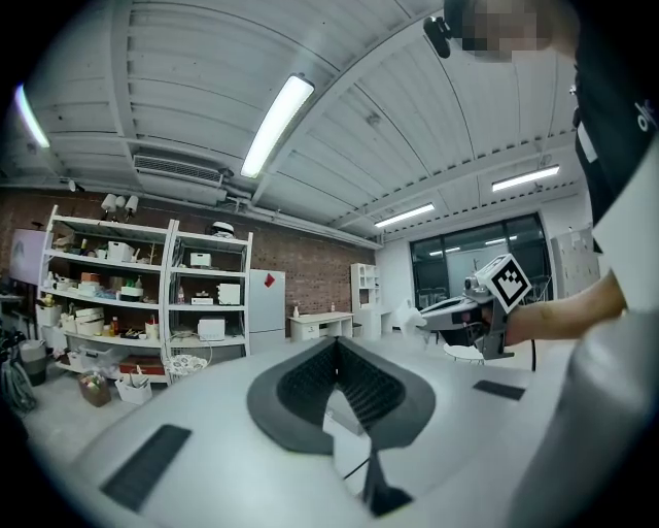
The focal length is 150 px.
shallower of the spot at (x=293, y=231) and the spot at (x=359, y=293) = The spot at (x=293, y=231)
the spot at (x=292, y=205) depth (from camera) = 2.9 m
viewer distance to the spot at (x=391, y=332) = 3.8 m
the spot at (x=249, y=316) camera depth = 1.8 m
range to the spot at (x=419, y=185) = 2.2 m
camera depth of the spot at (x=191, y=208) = 1.9 m
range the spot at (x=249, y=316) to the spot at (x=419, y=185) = 3.2 m
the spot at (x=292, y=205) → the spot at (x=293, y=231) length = 0.5 m
